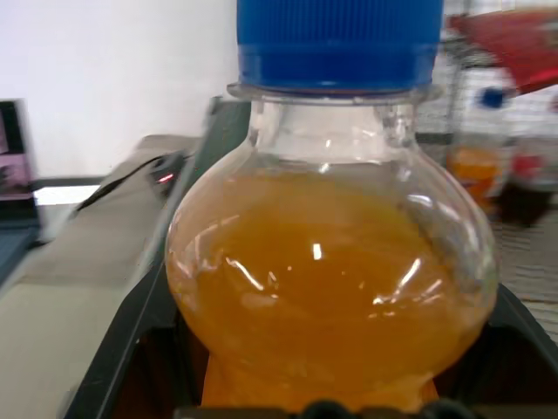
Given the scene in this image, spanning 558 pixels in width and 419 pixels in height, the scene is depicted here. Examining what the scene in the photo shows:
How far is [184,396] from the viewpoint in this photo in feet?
0.227

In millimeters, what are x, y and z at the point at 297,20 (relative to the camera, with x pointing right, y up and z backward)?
(3, 34, -60)

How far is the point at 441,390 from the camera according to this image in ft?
0.233

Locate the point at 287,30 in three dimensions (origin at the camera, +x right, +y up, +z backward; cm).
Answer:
(0.2, 3.2, -6.1)

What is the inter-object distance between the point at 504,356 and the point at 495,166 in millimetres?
405

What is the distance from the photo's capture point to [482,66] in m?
0.253

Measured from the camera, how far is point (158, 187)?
489mm

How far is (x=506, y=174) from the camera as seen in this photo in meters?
0.404

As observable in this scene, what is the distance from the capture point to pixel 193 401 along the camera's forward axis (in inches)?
2.77

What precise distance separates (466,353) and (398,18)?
6.4cm

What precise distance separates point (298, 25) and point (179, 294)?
0.054 m

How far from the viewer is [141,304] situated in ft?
0.222

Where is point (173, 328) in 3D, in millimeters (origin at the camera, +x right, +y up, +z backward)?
(-19, -22, -62)

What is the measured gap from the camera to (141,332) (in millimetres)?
62

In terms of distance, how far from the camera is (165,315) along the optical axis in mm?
64
